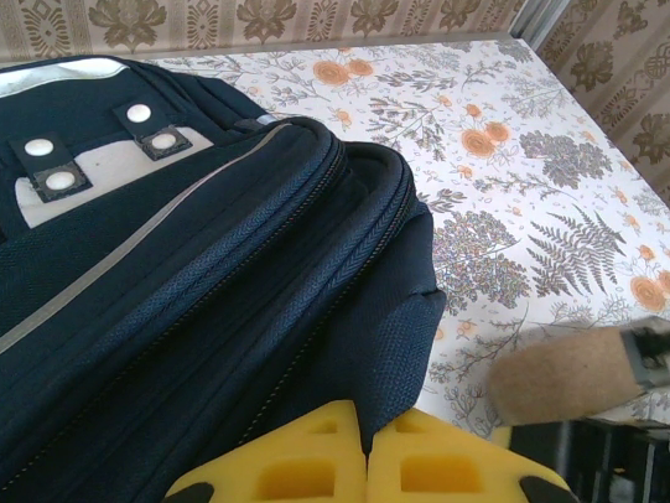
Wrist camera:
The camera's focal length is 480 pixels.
Which sits closer to the camera, the surface at (513, 293) or the surface at (439, 1), in this frame? Format: JSON

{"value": "surface at (513, 293)"}

From the camera, how far is the surface at (661, 47) (inches)? Format: JSON

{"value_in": 22.7}

The surface at (576, 446) vs the surface at (474, 387): is the first one farther from the camera? Format: JSON

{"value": false}

